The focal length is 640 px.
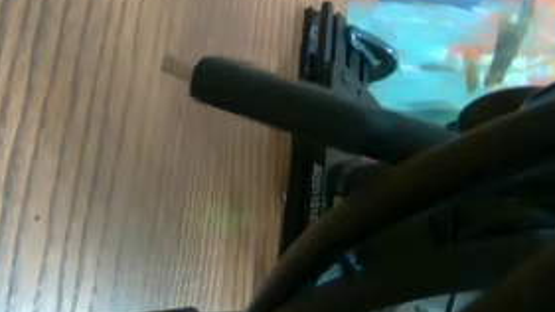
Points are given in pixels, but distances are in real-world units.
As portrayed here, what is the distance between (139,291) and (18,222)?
0.216ft

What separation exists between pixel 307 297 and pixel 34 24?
20.9 cm

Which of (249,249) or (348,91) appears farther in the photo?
(348,91)

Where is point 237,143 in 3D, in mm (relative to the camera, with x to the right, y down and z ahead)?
(-22, -7, 356)

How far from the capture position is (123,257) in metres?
0.270

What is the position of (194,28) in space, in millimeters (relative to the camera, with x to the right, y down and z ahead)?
(-45, -68, 342)

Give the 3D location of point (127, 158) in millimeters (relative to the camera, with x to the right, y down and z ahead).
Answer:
(-67, 1, 283)

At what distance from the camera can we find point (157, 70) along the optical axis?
311mm

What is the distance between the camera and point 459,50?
1.155 metres

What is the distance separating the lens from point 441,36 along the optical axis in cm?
112.6

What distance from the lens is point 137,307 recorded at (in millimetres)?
271

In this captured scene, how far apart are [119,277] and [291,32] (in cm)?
22.6

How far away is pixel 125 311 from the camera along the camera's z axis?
0.872 feet

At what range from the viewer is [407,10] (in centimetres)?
107.2

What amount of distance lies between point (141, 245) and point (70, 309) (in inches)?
1.84

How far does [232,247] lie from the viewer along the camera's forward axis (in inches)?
13.21

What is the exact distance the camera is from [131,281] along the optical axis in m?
0.272

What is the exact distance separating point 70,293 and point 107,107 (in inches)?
3.24

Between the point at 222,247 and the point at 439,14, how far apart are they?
0.849 m
